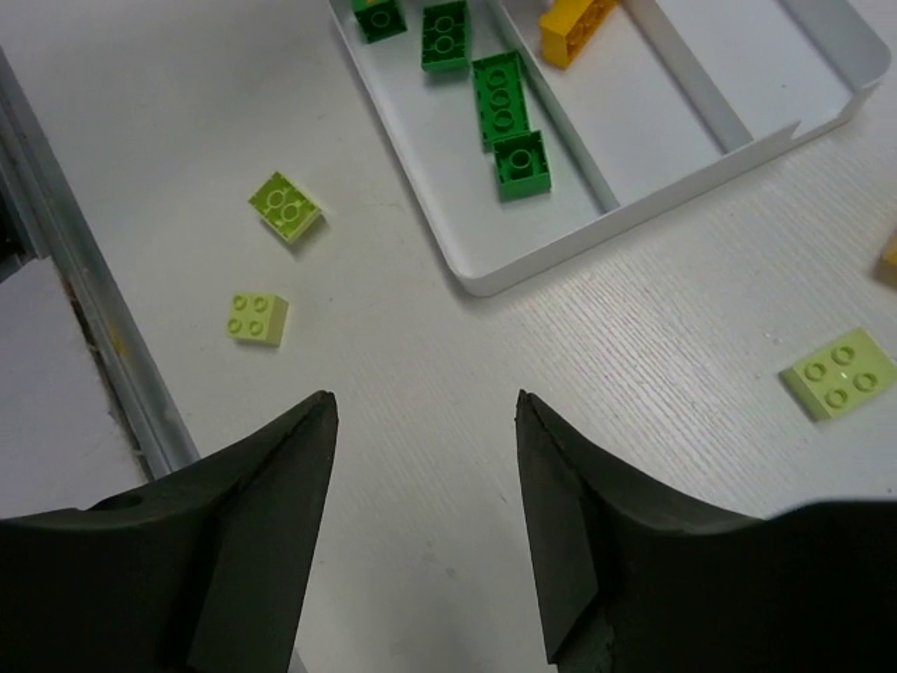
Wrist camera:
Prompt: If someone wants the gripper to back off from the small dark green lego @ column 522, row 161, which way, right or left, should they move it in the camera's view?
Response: left

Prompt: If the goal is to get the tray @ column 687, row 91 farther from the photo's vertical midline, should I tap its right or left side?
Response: left

